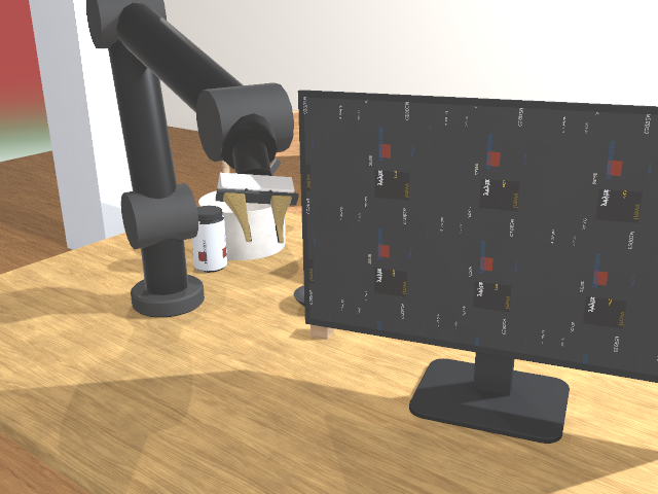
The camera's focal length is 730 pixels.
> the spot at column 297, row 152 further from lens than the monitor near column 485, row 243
Yes.
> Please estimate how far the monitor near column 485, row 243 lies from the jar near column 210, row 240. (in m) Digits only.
0.716
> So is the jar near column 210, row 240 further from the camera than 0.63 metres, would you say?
Yes.
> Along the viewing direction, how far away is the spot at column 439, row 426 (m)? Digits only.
1.044
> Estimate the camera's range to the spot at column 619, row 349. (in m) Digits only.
0.999
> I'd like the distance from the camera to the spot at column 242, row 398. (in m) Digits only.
1.120
